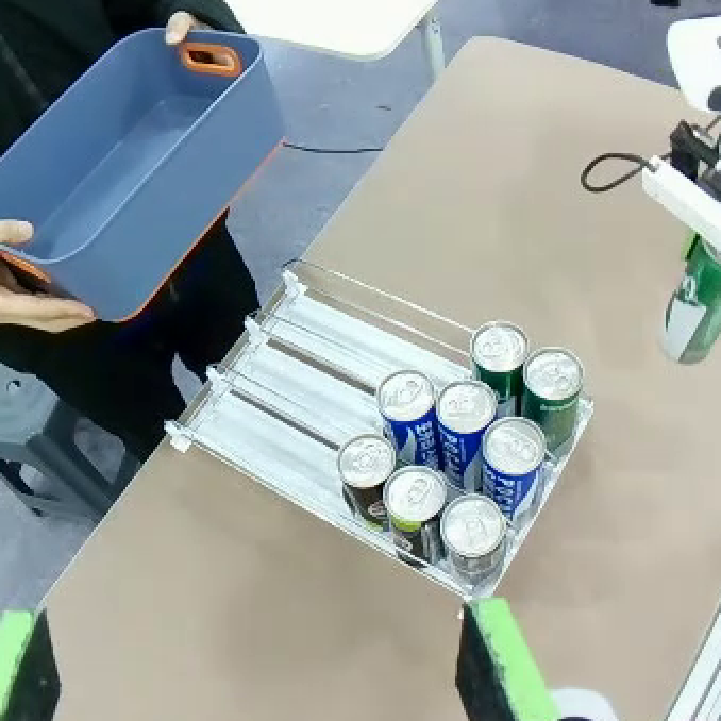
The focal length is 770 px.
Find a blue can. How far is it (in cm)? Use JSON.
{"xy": [513, 443], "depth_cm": 59.2}
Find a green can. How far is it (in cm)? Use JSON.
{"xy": [556, 375], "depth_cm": 61.2}
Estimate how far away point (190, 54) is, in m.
0.708
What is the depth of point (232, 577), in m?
0.750
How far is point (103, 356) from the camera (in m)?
0.969
